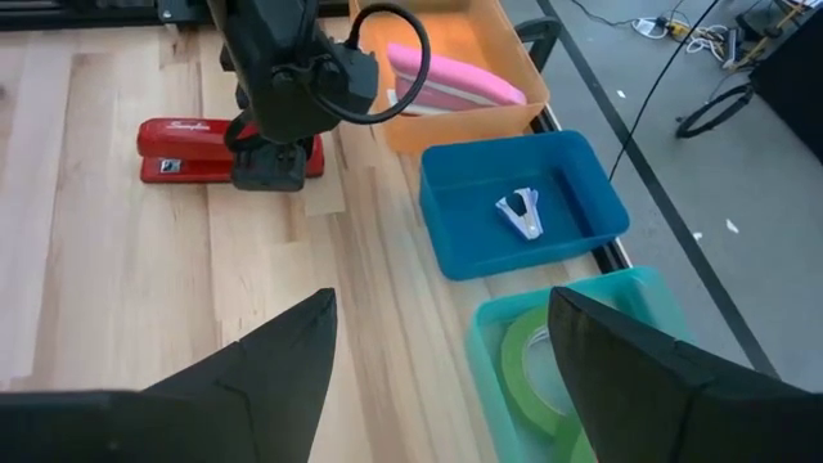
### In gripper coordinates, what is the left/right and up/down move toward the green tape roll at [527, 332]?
right: 10 cm, down: 16 cm

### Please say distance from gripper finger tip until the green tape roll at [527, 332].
29 cm

